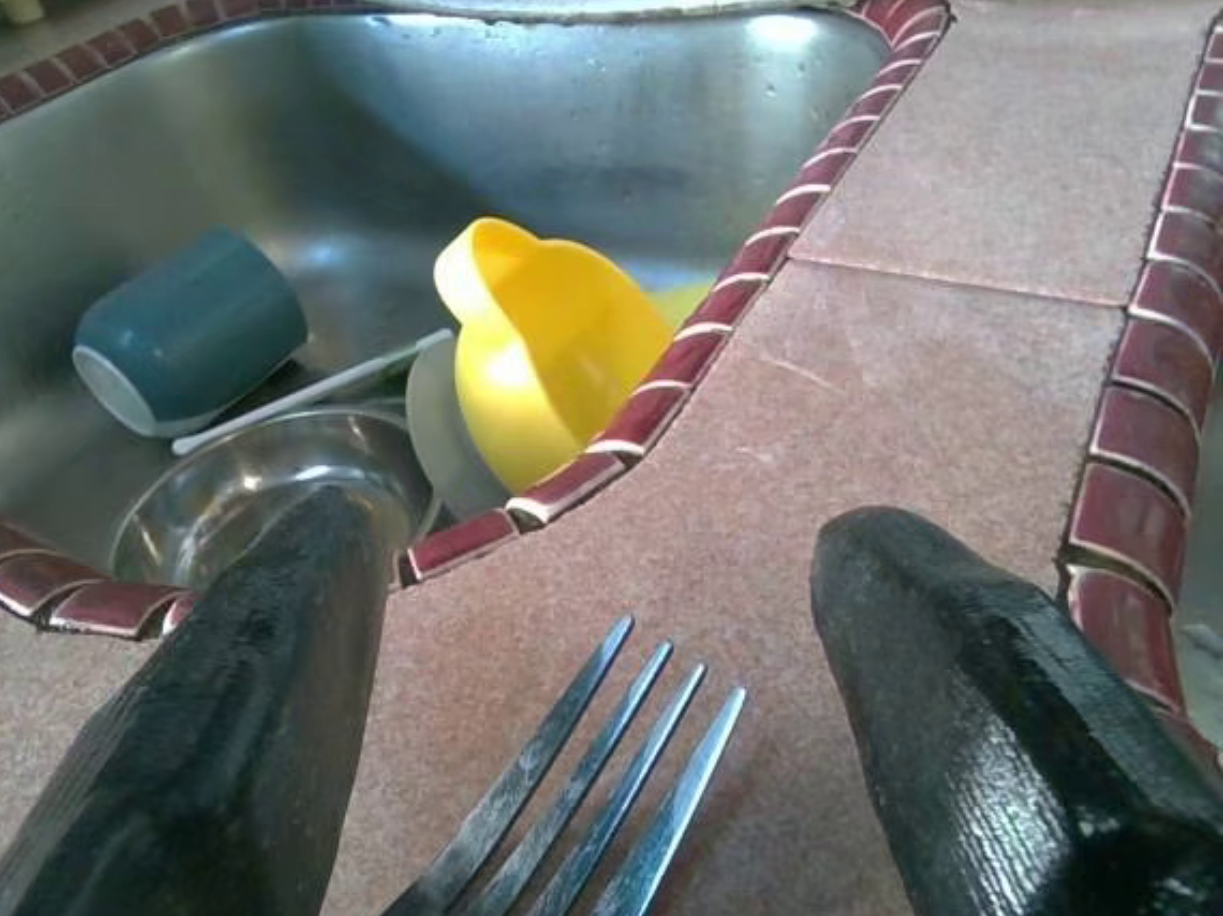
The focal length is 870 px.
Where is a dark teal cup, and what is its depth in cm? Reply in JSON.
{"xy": [189, 327], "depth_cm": 41.6}
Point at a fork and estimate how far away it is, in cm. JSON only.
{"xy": [588, 859], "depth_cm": 9.7}
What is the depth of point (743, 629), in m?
0.117
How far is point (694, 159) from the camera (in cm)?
37.7
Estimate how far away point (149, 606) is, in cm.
14.9
